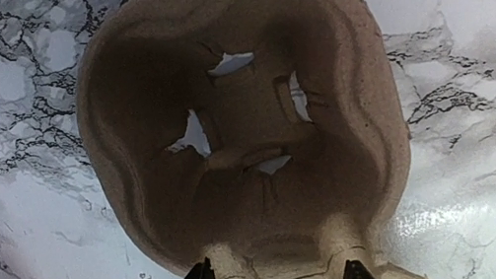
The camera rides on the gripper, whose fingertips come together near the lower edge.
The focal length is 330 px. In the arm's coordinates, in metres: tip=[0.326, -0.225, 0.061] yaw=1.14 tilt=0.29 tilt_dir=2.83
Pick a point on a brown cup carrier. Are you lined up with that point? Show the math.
Brown cup carrier: pixel (279, 231)
Going straight down, the gripper lands at: (279, 262)
Offset right in the image ≈ 0.000 m
Offset up in the image ≈ 0.008 m
Image right, in the arm's axes = (cos(yaw), sin(yaw)) = (cos(1.14), sin(1.14)) = (0.418, 0.909)
Image up, in the arm's axes = (-sin(yaw), cos(yaw)) = (-0.909, 0.418)
Move = offset right × image right + offset up × image up = 0.000 × (0.418, 0.909) + 0.008 × (-0.909, 0.418) = (-0.007, 0.003) m
New position = tip + move = (0.326, -0.225) + (-0.007, 0.003) = (0.319, -0.222) m
Length of the move = √((-0.007)² + 0.003²) = 0.008 m
Lined up (within 0.02 m)? 0.008 < 0.02, so yes
